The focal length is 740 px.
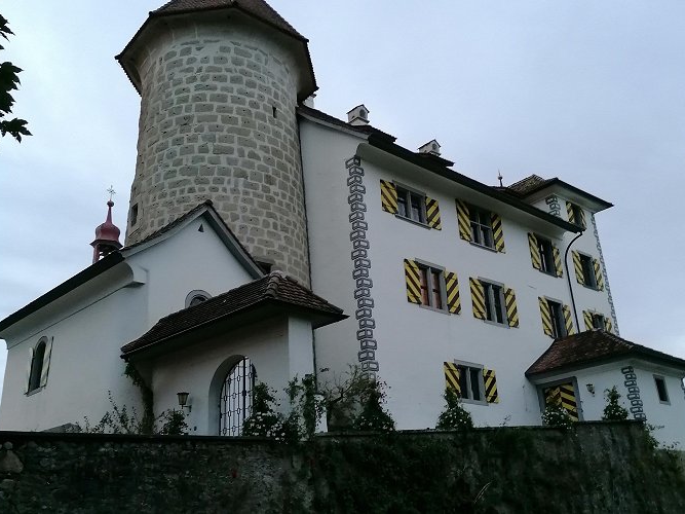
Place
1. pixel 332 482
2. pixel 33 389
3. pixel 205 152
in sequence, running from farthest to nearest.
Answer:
pixel 205 152 > pixel 33 389 > pixel 332 482

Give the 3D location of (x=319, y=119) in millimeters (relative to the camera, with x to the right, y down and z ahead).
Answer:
(-648, -3933, 21160)

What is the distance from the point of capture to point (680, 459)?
18.8 meters

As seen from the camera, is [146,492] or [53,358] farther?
[53,358]

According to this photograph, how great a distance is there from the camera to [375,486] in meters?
10.1

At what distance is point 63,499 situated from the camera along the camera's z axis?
743cm

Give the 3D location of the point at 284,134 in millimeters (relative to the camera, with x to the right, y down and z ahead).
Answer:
(-1628, -3474, 20883)

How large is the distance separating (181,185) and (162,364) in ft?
22.9

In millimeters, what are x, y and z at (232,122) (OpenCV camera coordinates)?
(-2945, -3592, 19780)

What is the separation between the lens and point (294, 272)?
19131mm

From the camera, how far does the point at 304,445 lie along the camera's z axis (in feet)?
31.3

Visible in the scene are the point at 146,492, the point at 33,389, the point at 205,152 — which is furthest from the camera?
the point at 205,152

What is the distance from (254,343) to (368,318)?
7.23 m

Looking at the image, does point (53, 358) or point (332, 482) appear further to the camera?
point (53, 358)

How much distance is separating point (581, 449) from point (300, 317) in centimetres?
722

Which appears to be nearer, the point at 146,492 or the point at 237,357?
the point at 146,492

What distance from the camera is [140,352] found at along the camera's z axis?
41.9 ft

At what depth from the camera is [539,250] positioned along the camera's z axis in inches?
1019

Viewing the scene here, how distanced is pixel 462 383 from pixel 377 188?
578 cm

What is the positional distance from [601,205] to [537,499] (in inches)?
774

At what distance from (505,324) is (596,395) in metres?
3.27

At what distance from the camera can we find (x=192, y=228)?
15312 mm

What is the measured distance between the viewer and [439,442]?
11493mm
